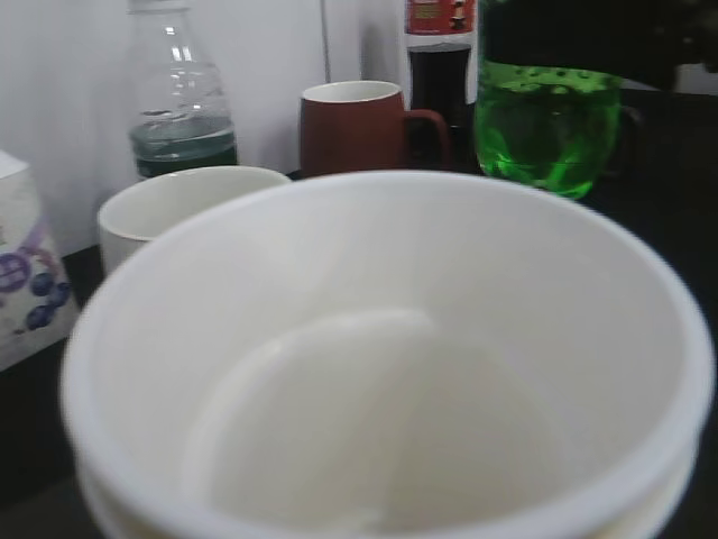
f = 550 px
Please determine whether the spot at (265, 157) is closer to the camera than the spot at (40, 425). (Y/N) N.
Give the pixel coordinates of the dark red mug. (352, 125)
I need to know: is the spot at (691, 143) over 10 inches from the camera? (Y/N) Y.
